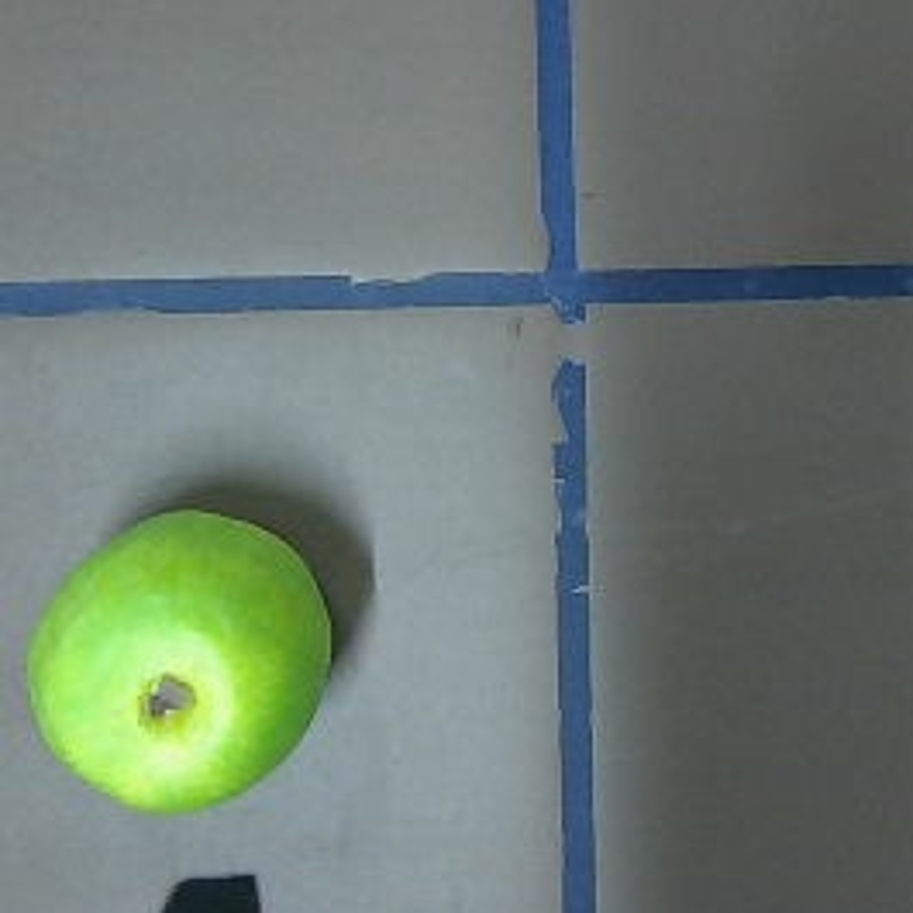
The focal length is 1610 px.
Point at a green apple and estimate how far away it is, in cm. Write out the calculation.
Position in the image: (180, 649)
Endpoints: (74, 770), (290, 553)
Size in pixels = √((290 − 74)² + (770 − 553)²) = 306 px
True size ≈ 7.9 cm
Depth = focal length × true size / size in pixels = 1610 × 7.9 / 306 = 41.6 cm
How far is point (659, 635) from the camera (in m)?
0.49
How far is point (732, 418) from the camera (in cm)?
47.9
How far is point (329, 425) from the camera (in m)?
0.48
